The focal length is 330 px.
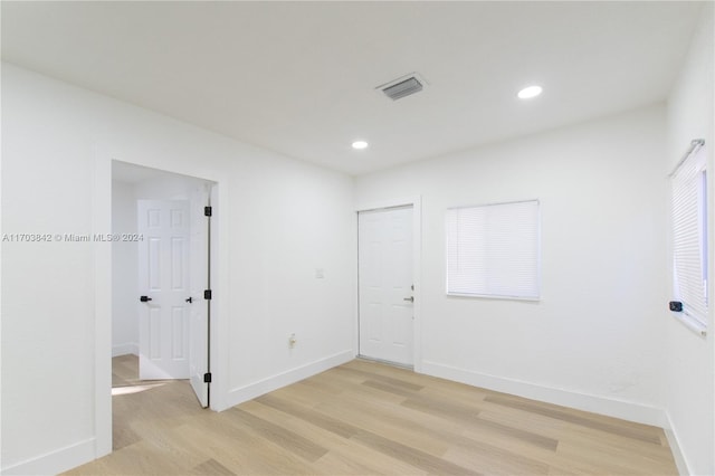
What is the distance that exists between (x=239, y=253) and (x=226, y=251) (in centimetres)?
16

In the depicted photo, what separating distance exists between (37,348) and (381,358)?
11.7 feet

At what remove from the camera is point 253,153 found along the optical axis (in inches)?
140

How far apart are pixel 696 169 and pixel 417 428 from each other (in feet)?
8.53

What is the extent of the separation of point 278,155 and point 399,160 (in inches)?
58.8

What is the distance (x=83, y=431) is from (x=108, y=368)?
42cm

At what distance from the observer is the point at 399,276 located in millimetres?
4469

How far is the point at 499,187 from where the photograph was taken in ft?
11.7

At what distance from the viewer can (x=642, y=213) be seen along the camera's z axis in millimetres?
2799

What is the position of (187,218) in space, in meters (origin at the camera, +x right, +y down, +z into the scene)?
(-2.09, -0.24, 4.04)

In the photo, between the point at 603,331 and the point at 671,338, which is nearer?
the point at 671,338

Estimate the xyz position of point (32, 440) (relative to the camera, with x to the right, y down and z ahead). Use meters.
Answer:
(-2.07, 1.29, 2.10)

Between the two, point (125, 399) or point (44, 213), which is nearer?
point (44, 213)

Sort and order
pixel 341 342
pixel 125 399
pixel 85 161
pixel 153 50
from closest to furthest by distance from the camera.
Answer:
pixel 153 50 < pixel 85 161 < pixel 125 399 < pixel 341 342

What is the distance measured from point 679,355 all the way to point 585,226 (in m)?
1.23

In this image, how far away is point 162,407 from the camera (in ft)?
10.5

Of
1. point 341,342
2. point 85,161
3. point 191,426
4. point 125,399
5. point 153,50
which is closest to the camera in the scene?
point 153,50

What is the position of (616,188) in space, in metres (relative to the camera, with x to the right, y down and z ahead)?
(2.28, -0.44, 2.91)

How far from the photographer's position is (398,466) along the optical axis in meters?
2.27

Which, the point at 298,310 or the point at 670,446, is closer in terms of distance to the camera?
the point at 670,446

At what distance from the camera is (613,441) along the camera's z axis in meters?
2.50

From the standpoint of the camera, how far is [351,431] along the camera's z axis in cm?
273

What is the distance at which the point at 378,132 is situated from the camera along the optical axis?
324 cm
